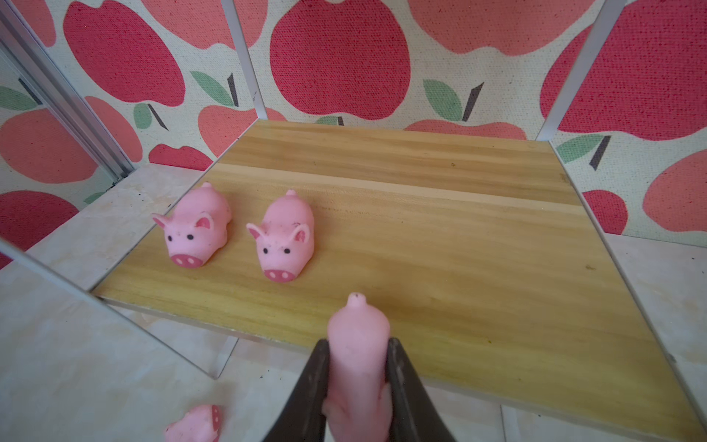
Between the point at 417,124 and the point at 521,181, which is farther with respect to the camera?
the point at 417,124

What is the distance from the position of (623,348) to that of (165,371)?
0.36 metres

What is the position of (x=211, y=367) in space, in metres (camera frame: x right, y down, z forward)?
(-0.151, 0.154, 0.257)

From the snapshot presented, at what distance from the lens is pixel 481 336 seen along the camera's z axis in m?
0.12

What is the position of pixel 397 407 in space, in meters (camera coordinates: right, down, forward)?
(0.012, 0.051, 0.069)

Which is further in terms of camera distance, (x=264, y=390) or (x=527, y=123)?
(x=527, y=123)

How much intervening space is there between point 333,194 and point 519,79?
0.26 m

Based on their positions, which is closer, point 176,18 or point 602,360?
point 602,360

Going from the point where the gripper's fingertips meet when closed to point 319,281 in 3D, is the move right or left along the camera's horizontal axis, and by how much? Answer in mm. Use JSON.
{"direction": "left", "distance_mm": 20}

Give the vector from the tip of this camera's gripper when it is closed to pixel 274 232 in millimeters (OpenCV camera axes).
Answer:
(-42, -40, 37)

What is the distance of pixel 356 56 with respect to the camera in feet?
1.01

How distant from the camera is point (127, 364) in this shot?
0.866ft

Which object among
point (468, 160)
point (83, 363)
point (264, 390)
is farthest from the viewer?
point (83, 363)

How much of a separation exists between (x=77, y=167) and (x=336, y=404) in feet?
2.24

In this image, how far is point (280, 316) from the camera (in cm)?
12.8

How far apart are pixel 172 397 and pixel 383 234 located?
0.27 metres

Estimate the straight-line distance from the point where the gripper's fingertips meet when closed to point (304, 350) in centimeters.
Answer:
3.8

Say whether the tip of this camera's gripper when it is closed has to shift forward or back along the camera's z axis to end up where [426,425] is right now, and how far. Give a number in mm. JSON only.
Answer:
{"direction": "back", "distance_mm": 37}

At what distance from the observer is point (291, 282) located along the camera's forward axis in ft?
0.46

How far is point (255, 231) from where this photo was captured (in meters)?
0.13

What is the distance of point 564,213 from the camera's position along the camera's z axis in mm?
164

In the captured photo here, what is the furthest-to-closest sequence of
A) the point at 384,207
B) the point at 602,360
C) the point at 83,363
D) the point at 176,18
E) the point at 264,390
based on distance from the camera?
the point at 176,18 > the point at 83,363 > the point at 264,390 > the point at 384,207 > the point at 602,360

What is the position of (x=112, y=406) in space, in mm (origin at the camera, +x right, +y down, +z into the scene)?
(-236, 178, 239)

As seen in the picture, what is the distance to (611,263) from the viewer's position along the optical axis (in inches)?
5.45

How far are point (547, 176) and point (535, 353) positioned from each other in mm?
133

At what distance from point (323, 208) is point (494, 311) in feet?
0.39

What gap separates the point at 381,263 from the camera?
0.477ft
